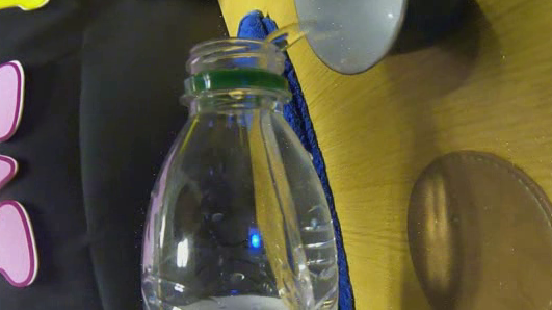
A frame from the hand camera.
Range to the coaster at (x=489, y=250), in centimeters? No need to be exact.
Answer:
11 centimeters
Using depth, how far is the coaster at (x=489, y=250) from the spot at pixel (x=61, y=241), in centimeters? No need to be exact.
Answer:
41 centimeters
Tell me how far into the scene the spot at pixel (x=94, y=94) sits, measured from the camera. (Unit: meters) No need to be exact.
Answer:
0.41 meters
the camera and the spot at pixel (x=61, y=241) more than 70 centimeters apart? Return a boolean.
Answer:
false
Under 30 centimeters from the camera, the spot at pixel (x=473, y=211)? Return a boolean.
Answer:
true
